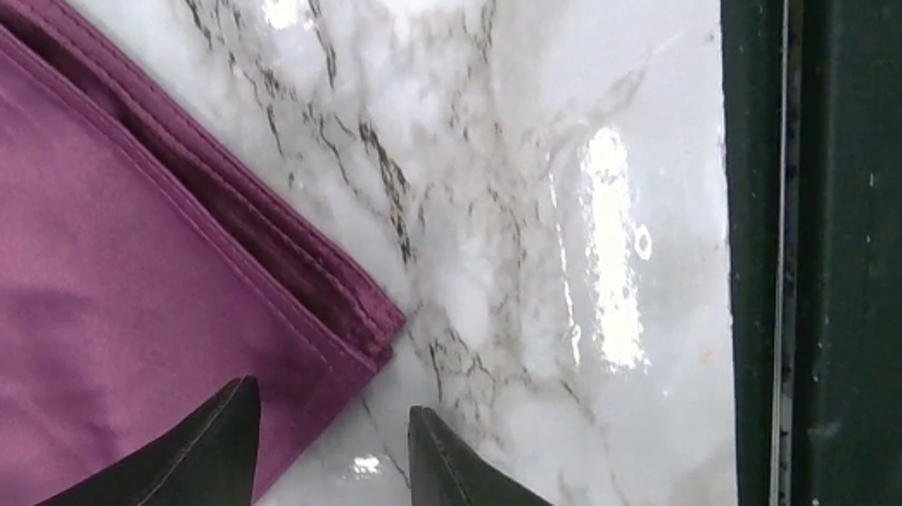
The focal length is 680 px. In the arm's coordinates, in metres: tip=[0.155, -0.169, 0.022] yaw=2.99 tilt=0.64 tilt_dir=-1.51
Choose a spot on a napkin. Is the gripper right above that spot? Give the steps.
Napkin: pixel (4, 261)
Going straight down, the gripper lands at: (332, 408)
Offset right in the image ≈ -0.077 m
Offset up in the image ≈ 0.034 m
Image right, in the arm's axes = (cos(yaw), sin(yaw)) = (cos(2.99), sin(2.99)) = (-0.989, 0.151)
Image up, in the arm's axes = (-sin(yaw), cos(yaw)) = (-0.151, -0.989)
Move = offset right × image right + offset up × image up = -0.077 × (-0.989, 0.151) + 0.034 × (-0.151, -0.989) = (0.071, -0.045) m
Goal = tip + move = (0.155, -0.169) + (0.071, -0.045) = (0.226, -0.214) m
Distance to move = √(0.071² + (-0.045)²) = 0.084 m
Lined up (within 0.02 m)? 0.084 ≥ 0.02, so no
